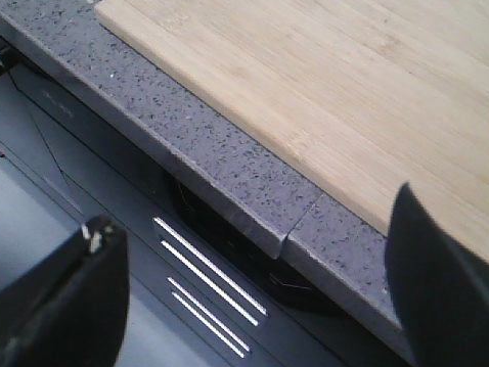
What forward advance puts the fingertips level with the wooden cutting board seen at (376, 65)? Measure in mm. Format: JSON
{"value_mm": 252}
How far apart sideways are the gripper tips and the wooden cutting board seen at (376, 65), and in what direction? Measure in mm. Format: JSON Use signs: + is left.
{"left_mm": -91}
